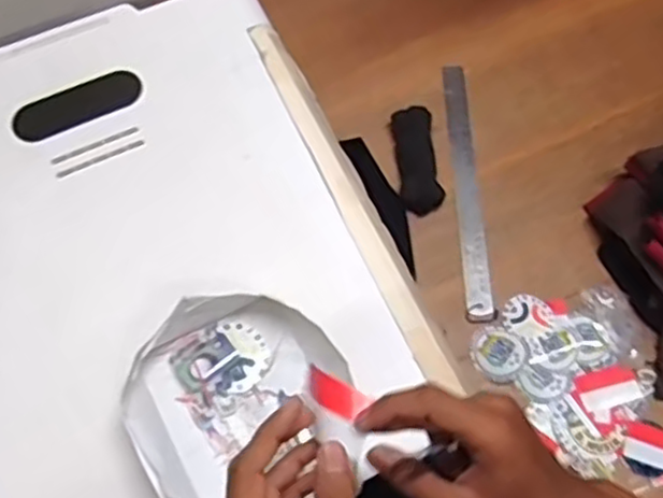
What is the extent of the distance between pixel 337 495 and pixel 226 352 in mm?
225

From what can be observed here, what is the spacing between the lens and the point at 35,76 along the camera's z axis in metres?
0.72

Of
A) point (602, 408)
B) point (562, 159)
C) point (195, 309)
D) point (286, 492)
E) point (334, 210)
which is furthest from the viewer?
point (562, 159)

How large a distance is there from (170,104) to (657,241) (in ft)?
1.66

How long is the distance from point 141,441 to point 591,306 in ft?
1.64

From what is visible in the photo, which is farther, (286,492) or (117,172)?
(117,172)

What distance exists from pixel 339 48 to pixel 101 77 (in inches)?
12.07

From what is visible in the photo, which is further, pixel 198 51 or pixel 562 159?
pixel 562 159

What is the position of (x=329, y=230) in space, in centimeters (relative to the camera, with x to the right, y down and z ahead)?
(-0.2, -1.6, 65.8)

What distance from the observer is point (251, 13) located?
74.2 centimetres

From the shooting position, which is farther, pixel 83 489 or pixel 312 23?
pixel 312 23

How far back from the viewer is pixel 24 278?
2.134 ft

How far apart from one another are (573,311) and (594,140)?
0.22 metres

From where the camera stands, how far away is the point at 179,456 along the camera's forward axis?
1.879ft

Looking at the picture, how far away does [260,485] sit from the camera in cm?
39.3

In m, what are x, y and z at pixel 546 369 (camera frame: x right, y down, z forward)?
(0.227, 0.127, 0.764)

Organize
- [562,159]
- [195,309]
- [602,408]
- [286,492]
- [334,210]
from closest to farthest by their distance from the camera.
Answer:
[286,492] → [195,309] → [334,210] → [602,408] → [562,159]

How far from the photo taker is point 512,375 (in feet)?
2.50

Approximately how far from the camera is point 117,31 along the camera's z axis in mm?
732

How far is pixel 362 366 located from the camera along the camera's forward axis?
24.41 inches

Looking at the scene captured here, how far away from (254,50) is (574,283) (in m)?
0.43

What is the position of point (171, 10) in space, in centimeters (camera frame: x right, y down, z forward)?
(-15.8, -23.6, 73.4)

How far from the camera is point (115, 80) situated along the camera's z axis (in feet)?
2.35
